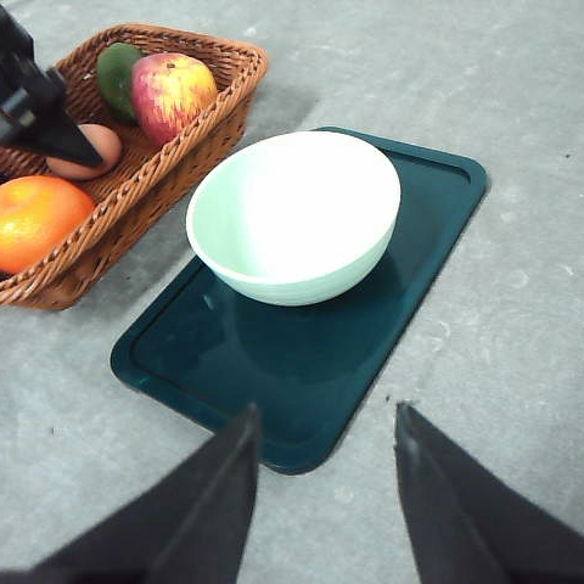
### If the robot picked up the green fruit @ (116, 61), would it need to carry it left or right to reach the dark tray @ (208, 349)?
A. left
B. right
B

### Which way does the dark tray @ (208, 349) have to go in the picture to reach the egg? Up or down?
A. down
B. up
B

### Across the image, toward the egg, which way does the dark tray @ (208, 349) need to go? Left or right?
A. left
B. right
A

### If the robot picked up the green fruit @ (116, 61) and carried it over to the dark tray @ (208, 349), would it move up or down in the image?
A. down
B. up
A

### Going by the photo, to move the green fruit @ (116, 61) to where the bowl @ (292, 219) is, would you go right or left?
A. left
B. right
B

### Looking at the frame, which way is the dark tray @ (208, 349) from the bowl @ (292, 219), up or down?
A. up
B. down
B

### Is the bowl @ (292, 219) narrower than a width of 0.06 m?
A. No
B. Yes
A

